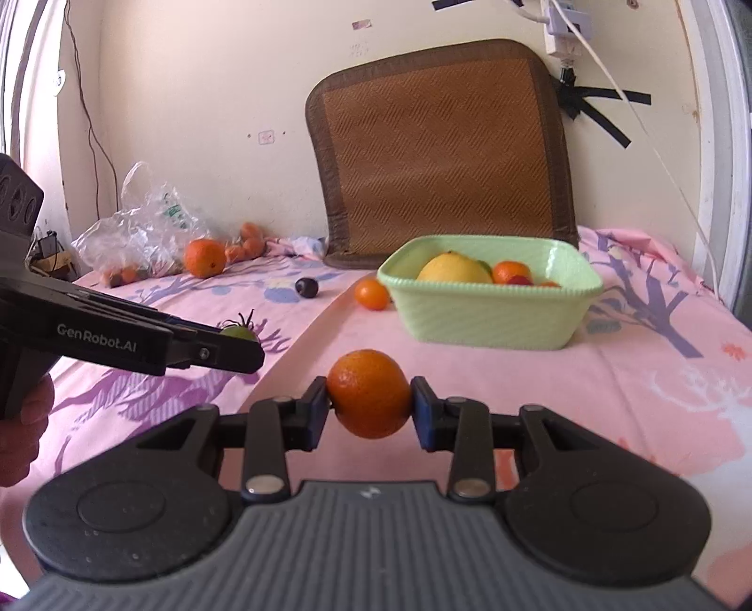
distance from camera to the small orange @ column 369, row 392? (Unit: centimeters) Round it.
about 12 centimeters

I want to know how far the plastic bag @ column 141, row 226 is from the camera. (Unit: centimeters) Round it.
about 56 centimeters

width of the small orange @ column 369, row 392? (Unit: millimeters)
about 28 millimeters

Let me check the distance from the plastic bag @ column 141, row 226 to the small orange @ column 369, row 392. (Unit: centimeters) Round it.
about 64 centimeters

